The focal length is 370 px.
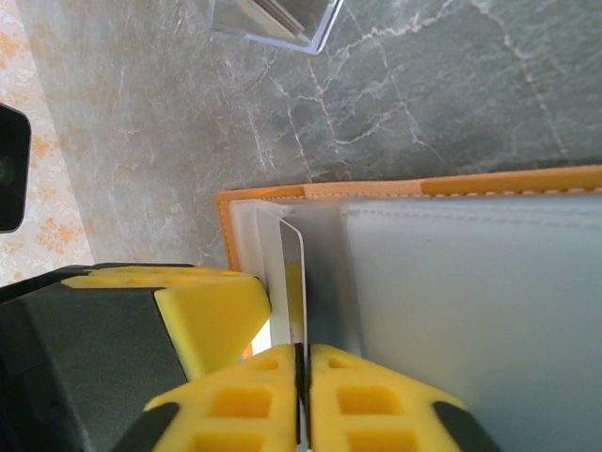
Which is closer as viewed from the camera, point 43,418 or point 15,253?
point 43,418

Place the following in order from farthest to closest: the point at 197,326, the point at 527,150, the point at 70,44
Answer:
the point at 70,44
the point at 197,326
the point at 527,150

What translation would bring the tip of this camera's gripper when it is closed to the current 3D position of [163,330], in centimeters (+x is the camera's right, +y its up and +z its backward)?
(-3.9, 0.5, -0.8)

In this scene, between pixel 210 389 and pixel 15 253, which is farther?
pixel 15 253

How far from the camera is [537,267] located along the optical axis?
0.057m

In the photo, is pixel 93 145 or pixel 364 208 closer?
pixel 364 208

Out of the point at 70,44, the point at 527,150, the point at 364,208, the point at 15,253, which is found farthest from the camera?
the point at 15,253

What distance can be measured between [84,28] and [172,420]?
0.949 feet

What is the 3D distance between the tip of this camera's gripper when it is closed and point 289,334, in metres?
0.025

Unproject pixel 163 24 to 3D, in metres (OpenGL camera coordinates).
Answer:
(-0.060, 0.085, -0.156)

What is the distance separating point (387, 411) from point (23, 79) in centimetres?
67.9

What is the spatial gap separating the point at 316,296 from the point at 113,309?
0.056 m

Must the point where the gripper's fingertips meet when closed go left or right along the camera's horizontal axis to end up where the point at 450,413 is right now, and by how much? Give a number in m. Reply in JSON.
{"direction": "right", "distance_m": 0.023}

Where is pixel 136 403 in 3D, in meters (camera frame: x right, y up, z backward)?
(-0.046, -0.050, -0.100)

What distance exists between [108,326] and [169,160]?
11.3 centimetres

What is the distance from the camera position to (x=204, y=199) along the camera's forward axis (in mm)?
171

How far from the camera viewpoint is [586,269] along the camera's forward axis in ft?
0.171

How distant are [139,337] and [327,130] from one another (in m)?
0.076

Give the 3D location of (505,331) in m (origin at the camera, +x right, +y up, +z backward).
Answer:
(0.035, -0.019, -0.063)

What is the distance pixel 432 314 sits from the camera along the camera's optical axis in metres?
0.075

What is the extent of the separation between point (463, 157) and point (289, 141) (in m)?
0.055

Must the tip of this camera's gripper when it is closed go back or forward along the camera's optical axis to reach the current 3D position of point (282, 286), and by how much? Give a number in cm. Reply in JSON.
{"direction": "forward", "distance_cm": 2.4}

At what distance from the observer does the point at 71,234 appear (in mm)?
594

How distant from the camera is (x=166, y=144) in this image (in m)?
0.189

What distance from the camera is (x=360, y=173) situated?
92 millimetres

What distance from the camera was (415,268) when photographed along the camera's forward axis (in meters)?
0.077

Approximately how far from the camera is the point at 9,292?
11.7cm
